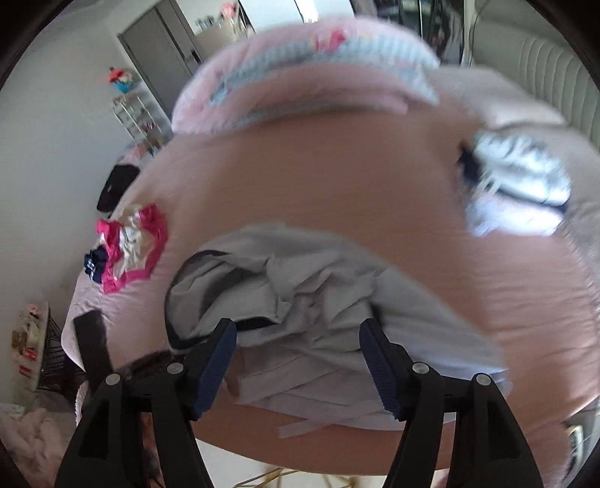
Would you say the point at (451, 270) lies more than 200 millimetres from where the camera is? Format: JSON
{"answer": true}

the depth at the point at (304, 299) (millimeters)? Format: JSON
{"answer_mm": 266}

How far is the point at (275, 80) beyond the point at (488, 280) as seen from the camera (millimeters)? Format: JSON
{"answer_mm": 315}

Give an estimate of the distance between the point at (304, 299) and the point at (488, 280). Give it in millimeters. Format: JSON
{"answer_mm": 243}

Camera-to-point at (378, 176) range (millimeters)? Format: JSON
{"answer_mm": 391}

